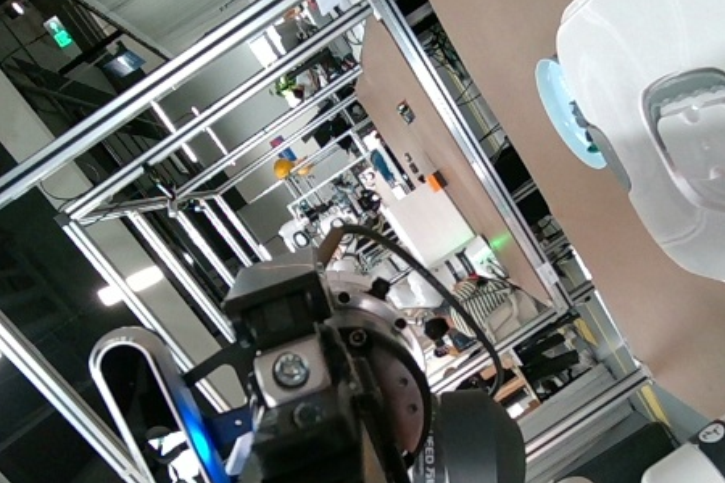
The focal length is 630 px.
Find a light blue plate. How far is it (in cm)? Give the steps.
Location: (559, 107)
Edge pixels: (539, 61), (591, 167)
Size in pixels = √((591 − 539)² + (167 − 61)²) = 118 px
Real size ≈ 17.3 cm
Distance from the camera = focal length × real size ÷ size in pixels = 630 × 17.3 ÷ 118 = 92.4 cm
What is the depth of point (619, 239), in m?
1.14
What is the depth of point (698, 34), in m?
0.33
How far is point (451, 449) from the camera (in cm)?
40.7
